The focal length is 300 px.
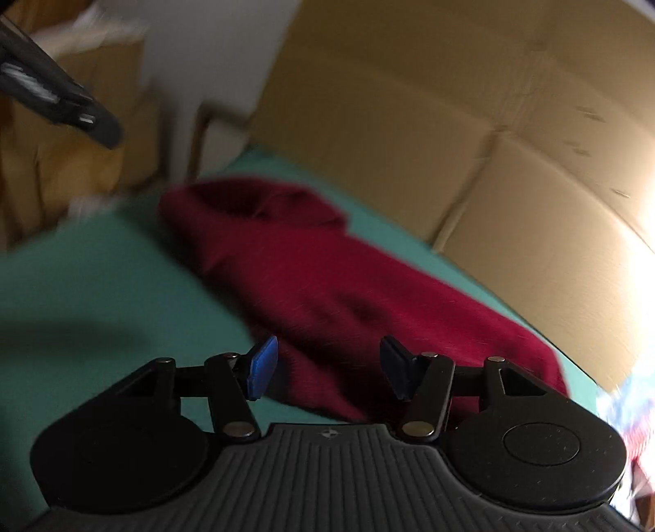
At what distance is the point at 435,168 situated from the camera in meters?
0.488

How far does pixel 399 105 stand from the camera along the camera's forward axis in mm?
491

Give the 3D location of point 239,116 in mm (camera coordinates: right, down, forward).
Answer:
(-254, -459, 789)

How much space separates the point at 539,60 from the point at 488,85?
114mm

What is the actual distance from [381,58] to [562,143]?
0.365 m

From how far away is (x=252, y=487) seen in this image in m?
0.041

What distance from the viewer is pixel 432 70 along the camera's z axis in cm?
43.5

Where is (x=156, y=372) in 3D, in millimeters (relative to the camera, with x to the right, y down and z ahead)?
(-51, 30, 78)

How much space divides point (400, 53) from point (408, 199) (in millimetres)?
291

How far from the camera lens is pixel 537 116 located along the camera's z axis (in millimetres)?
356

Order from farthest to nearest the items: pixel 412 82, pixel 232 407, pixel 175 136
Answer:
pixel 175 136 → pixel 412 82 → pixel 232 407

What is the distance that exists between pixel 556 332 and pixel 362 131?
522mm

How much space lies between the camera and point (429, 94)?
454 millimetres

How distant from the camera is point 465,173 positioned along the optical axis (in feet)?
1.505

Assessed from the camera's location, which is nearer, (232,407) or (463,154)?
(232,407)

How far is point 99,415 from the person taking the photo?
50 mm

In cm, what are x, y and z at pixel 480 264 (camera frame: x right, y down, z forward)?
(26.5, -1.2, 47.1)

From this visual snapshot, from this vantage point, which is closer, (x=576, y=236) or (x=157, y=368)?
(x=157, y=368)

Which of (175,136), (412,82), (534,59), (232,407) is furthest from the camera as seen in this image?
(175,136)

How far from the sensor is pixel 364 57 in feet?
1.609

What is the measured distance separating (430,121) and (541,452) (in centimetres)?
54.4

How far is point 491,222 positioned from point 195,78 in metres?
1.013

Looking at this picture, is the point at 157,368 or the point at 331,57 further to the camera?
the point at 331,57
